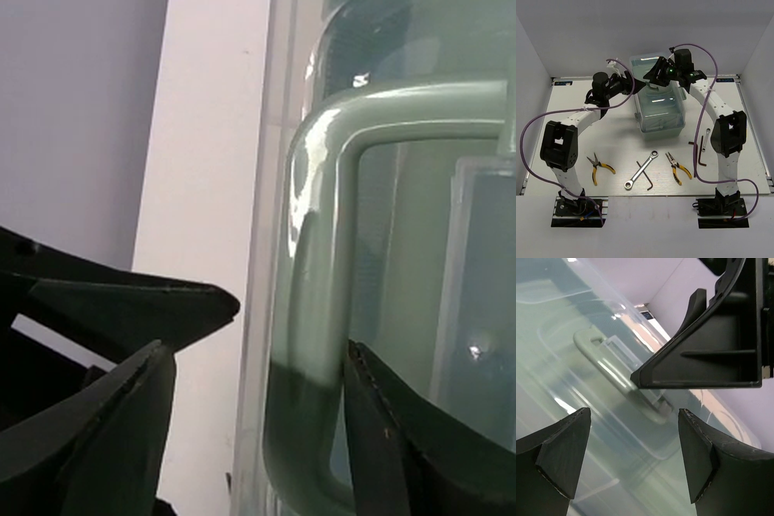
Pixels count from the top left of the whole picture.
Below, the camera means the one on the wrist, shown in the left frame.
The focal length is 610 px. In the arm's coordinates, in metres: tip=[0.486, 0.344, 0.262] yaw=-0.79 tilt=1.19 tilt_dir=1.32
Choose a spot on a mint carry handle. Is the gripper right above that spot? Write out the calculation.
Mint carry handle: pixel (313, 294)
Spot straight below the gripper: (284, 353)
Error right in the image ≈ 0.007 m
Error up in the image ≈ 0.014 m
Image right, in the arm's axes = (cos(yaw), sin(yaw)) = (cos(-0.79), sin(-0.79)) = (0.704, -0.710)
Image up, in the arm's axes = (-sin(yaw), cos(yaw)) = (0.710, 0.704)
Move = error right × image right + error up × image up = 0.007 × (0.704, -0.710) + 0.014 × (0.710, 0.704) = (0.015, 0.005) m
New position = tip + move = (0.486, 0.344) + (0.015, 0.005) = (0.501, 0.349) m
Distance to move = √(0.015² + 0.005²) = 0.016 m
Lined up (within 0.02 m)? 0.016 < 0.02, so yes
